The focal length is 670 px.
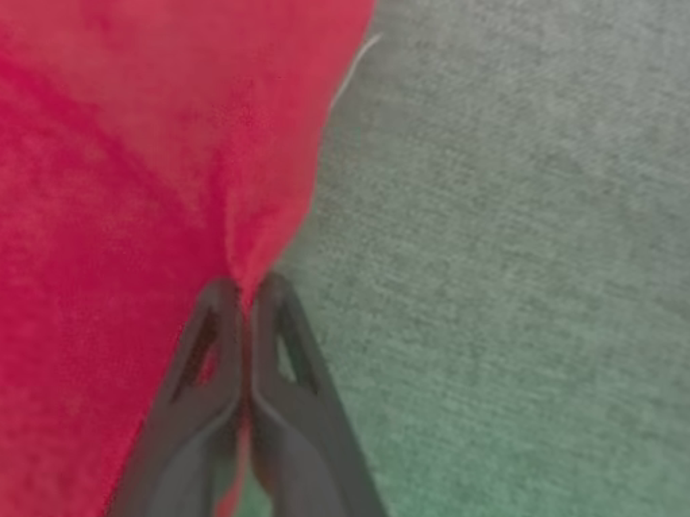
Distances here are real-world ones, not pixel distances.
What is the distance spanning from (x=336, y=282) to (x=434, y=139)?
0.03m

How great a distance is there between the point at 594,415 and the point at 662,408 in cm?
1.3

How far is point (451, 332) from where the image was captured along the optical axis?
13.1 centimetres

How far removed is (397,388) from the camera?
12.8cm

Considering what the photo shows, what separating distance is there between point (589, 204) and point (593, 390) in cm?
3.5

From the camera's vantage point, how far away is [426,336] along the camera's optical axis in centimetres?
13.0

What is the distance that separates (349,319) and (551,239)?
4.2 centimetres

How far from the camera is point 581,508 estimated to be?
133mm

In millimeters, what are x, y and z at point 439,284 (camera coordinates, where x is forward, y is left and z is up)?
(132, -17, -5)

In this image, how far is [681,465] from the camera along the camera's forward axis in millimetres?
137

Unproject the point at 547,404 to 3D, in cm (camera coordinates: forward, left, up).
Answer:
(13.3, -3.6, -2.6)

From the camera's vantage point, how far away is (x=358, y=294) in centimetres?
12.9

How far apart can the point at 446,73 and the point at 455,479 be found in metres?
0.07

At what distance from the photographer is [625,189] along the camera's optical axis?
0.460 ft

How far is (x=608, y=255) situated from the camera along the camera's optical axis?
0.14 m

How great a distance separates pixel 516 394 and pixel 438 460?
0.061ft

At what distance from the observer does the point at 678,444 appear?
0.14 meters

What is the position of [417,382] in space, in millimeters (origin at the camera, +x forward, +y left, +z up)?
(129, -13, -22)
